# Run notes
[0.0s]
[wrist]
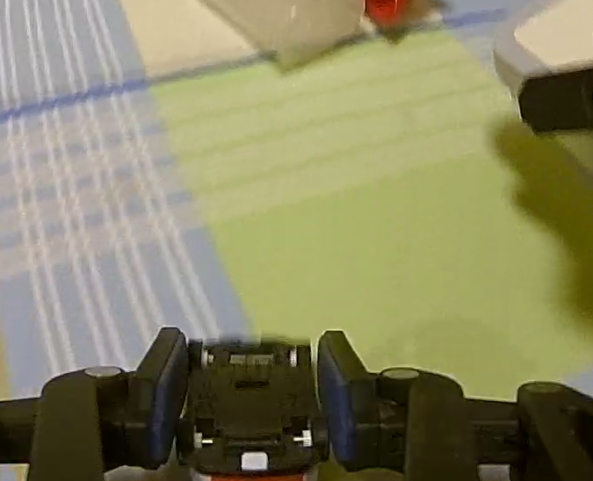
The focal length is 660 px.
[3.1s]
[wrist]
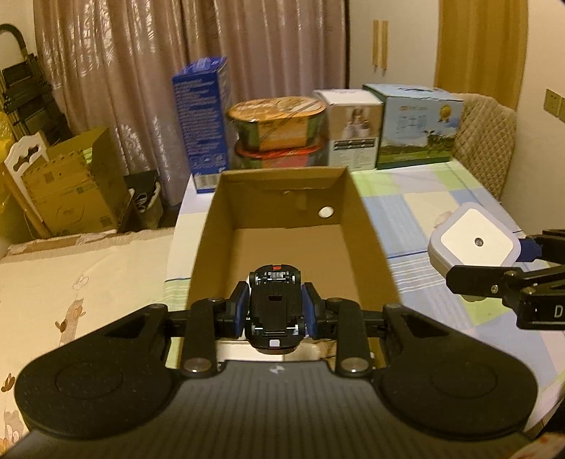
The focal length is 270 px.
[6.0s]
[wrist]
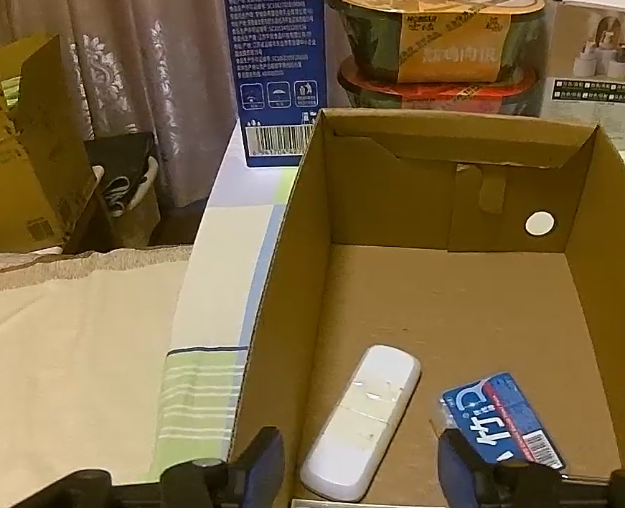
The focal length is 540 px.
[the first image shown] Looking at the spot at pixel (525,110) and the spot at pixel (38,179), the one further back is the spot at pixel (38,179).
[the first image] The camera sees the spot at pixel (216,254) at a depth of 21.0cm.
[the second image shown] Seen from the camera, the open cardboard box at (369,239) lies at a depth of 33.6cm.
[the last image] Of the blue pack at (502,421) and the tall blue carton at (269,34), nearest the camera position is the blue pack.
